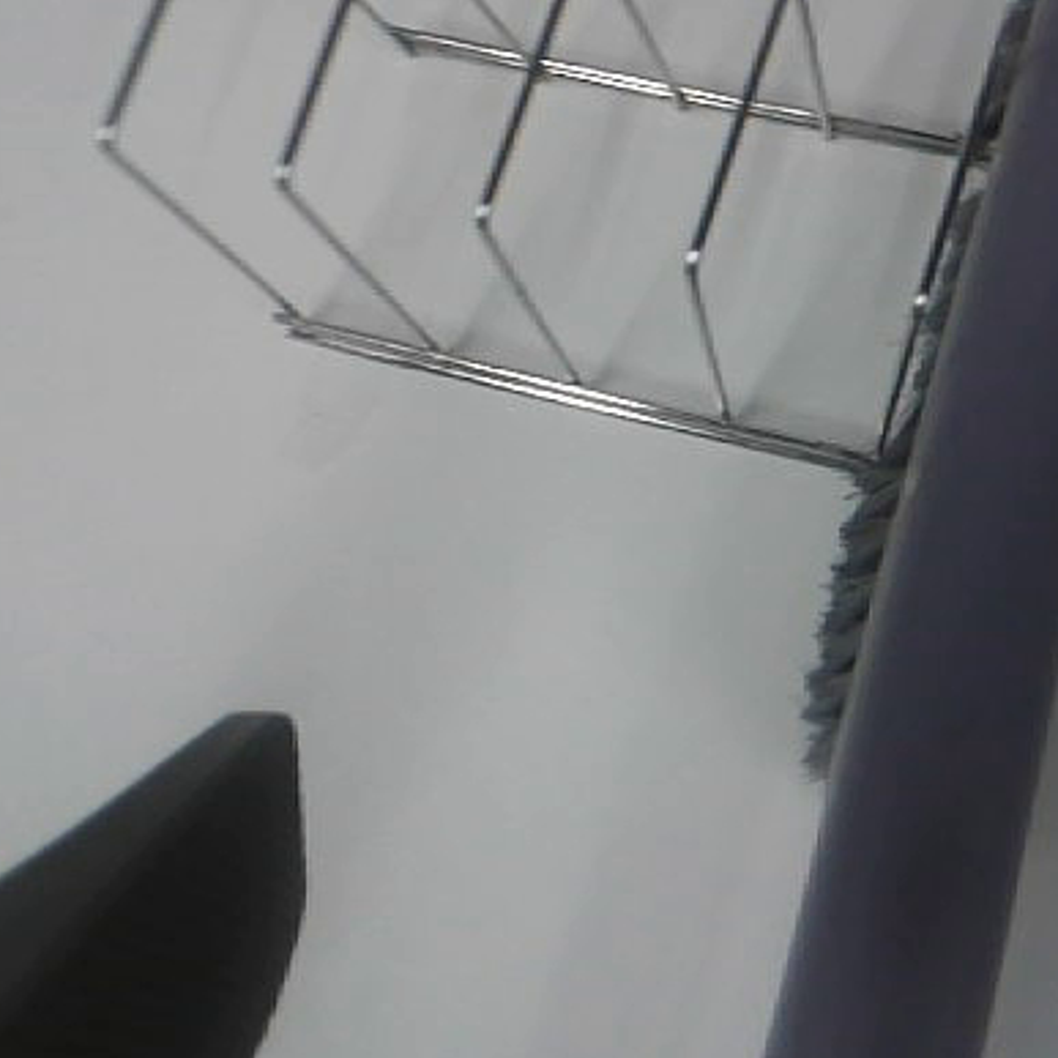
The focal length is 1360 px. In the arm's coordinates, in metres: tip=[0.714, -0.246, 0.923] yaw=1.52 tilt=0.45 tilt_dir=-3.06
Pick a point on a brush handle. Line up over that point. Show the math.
Brush handle: at (898, 950)
Spot straight below the gripper: (736, 657)
Error right in the image: about 0.024 m
Error up in the image: about -0.030 m
Image right, in the arm's axes = (cos(yaw), sin(yaw)) = (cos(1.52), sin(1.52)) = (0.051, 0.999)
Image up, in the arm's axes = (-sin(yaw), cos(yaw)) = (-0.999, 0.051)
Move = error right * image right + error up * image up = 0.024 * (0.051, 0.999) + (-0.030) * (-0.999, 0.051) = (0.031, 0.022) m
Target = tip + move = (0.714, -0.246) + (0.031, 0.022) = (0.745, -0.224) m
Length of the move = sqrt(0.031^2 + 0.022^2) = 0.038 m
Already lined up (within 0.02 m)? 0.038 >= 0.02, so no
